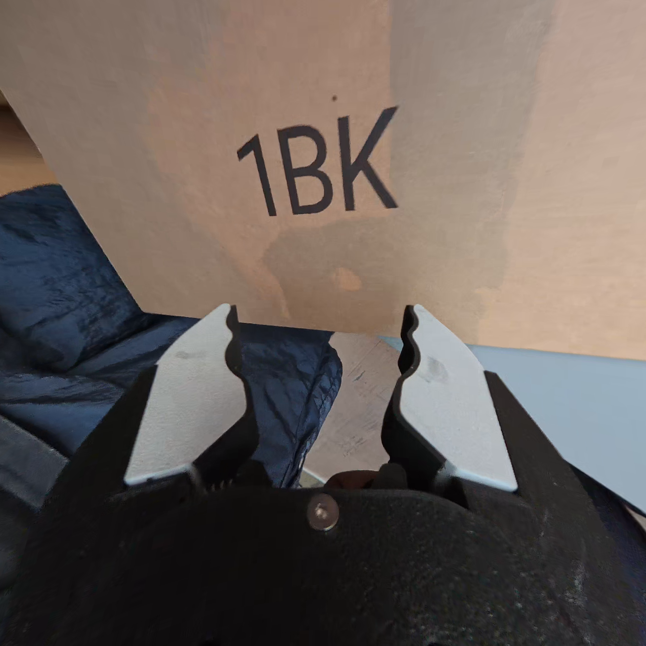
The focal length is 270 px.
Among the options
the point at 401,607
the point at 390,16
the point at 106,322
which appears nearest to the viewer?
the point at 401,607

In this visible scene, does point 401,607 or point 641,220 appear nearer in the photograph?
point 401,607

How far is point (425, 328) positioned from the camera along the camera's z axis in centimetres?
10.7

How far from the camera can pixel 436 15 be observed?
0.300 ft

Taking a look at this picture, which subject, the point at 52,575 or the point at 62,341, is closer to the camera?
the point at 52,575

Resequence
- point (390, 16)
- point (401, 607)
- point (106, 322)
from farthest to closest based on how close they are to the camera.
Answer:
1. point (106, 322)
2. point (390, 16)
3. point (401, 607)

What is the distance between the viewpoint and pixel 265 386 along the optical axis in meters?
0.266

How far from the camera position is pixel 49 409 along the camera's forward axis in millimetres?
170

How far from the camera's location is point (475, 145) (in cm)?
10.8

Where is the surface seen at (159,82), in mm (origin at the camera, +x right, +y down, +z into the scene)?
(-77, -112, 127)

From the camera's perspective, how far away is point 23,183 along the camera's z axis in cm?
52.7

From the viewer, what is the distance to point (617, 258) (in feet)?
0.383

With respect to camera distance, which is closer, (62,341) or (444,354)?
(444,354)

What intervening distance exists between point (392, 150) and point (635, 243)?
0.108 m

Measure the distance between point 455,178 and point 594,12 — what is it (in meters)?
0.053

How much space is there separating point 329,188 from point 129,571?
0.467 ft

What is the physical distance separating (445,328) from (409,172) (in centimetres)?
7.0

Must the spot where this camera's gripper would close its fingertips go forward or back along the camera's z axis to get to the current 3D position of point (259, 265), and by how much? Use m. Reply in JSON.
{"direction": "forward", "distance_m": 0.030}

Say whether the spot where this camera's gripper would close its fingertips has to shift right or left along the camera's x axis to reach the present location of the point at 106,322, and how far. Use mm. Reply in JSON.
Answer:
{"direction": "left", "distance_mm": 202}

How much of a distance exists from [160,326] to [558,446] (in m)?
0.345

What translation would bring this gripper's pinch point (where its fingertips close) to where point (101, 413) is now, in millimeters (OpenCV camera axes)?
(-147, 69, 36)

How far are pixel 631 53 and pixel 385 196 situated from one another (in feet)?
0.272

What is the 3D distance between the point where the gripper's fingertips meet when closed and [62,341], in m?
0.227

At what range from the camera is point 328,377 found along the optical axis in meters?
0.349

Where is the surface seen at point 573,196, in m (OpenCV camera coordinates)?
(0.101, -0.051, 0.109)

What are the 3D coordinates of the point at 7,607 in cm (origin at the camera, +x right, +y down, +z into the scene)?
(-13.6, 12.3, 11.7)

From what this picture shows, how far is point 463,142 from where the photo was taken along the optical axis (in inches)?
4.28
